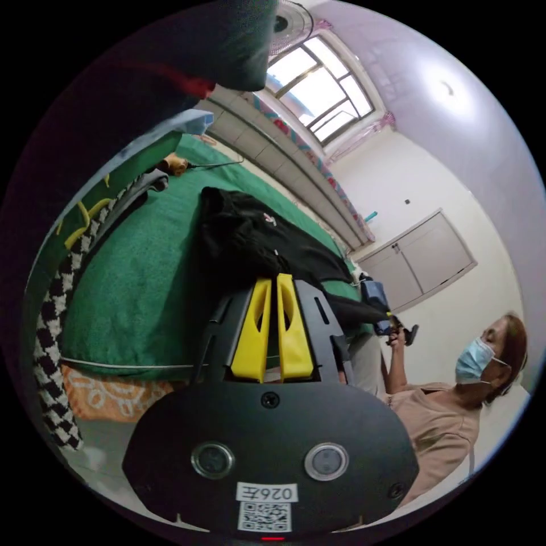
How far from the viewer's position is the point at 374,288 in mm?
1041

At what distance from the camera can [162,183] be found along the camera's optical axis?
0.223 metres

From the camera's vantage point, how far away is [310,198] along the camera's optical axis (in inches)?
61.27

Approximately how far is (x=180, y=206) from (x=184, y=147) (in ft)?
1.015

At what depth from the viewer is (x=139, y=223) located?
0.207 m

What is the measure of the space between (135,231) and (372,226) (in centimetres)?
316.5

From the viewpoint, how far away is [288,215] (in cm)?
69.8

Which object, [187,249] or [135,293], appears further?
[187,249]

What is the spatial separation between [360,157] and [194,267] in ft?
13.579

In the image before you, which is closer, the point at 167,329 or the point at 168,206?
the point at 167,329

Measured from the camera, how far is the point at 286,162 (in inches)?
46.25

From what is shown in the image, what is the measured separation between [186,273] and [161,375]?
160 mm

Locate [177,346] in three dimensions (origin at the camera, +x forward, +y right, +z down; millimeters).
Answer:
(182, -133, 94)

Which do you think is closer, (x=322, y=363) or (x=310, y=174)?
(x=322, y=363)

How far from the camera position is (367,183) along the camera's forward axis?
2573mm

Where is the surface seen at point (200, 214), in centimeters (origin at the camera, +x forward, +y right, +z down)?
(32.1, -16.8, -14.1)

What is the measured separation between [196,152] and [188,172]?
13.8cm

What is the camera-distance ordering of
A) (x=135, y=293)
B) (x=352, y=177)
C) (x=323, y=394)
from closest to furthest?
(x=323, y=394), (x=135, y=293), (x=352, y=177)

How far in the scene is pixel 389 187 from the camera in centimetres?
228.0

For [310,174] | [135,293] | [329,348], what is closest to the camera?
[329,348]

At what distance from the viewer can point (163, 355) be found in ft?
0.537

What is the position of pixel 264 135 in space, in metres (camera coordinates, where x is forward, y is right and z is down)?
(0.935, -0.087, -1.081)

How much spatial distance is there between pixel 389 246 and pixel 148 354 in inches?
120.86
